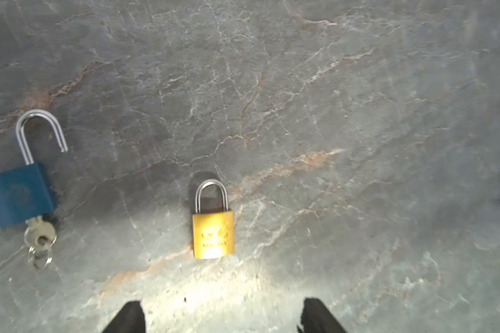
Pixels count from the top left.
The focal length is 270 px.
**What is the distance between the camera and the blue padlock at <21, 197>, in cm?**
13.1

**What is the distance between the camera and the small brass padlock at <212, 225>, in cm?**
15.5

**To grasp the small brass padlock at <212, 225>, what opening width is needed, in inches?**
1.0

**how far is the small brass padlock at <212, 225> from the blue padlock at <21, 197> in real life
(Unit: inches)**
3.9

